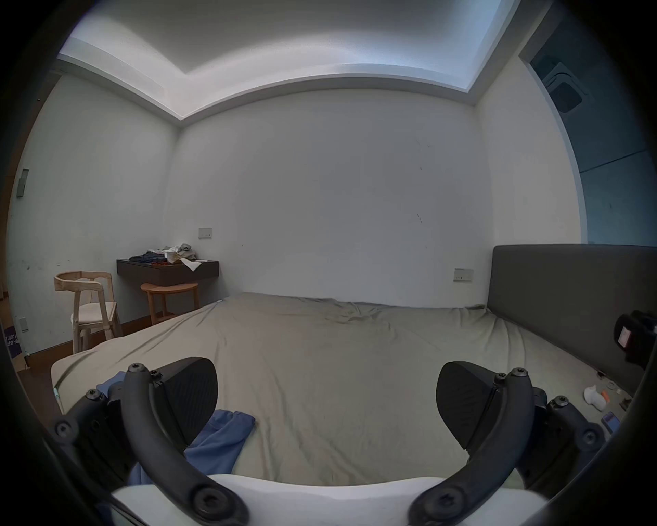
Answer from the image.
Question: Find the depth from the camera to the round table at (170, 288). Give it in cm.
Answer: 99.6

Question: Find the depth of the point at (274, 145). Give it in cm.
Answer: 144.7

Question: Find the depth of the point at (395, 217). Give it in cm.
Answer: 133.9

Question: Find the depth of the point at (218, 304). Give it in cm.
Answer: 114.3

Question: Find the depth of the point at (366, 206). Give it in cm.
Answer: 136.8

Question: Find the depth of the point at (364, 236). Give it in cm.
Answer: 138.4

